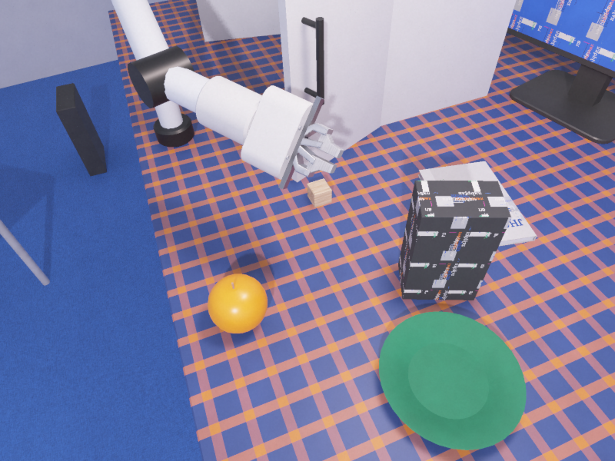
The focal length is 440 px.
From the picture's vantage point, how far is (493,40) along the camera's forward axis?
824mm

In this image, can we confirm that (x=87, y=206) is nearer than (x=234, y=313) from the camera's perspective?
No

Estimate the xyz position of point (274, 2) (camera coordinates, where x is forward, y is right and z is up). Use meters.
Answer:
(1.083, -0.081, 0.564)

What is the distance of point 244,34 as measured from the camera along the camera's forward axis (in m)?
1.13

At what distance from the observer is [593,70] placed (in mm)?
834

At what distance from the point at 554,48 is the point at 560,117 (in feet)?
0.47

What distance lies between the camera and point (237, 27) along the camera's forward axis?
1.11 m

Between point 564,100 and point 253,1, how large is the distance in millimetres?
742

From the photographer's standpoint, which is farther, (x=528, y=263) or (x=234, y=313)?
(x=528, y=263)

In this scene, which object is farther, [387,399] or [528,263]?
[528,263]

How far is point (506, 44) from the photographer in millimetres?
1069

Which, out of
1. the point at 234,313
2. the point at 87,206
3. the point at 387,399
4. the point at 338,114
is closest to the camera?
the point at 387,399

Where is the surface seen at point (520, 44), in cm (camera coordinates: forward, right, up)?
(106.9, 52.1, 45.5)

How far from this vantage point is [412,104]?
2.806 feet

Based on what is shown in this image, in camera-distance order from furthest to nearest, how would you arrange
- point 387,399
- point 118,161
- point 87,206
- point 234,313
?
point 118,161 → point 87,206 → point 234,313 → point 387,399

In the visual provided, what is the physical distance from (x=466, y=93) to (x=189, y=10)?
845mm

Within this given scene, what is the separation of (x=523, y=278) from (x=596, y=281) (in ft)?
0.32

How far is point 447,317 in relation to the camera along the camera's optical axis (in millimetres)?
555

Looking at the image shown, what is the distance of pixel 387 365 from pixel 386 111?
50.9 cm

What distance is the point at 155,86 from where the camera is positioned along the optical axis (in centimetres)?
49.9

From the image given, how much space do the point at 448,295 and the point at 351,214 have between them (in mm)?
202

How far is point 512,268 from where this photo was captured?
0.62 m

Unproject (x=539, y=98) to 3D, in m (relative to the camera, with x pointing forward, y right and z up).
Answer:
(0.890, 0.471, 0.268)
